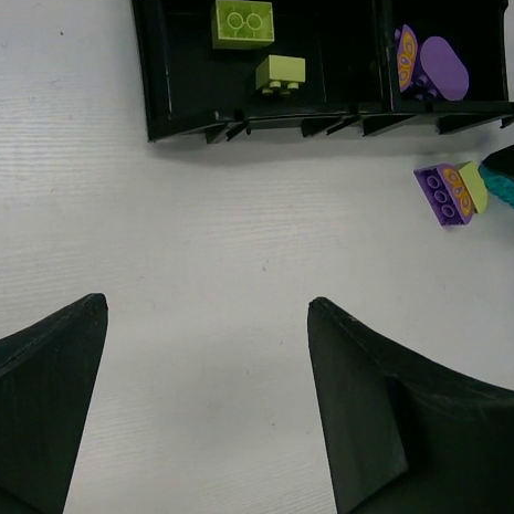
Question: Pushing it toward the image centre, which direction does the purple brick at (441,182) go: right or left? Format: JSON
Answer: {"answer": "left"}

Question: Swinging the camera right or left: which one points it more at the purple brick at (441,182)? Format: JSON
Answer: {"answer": "right"}

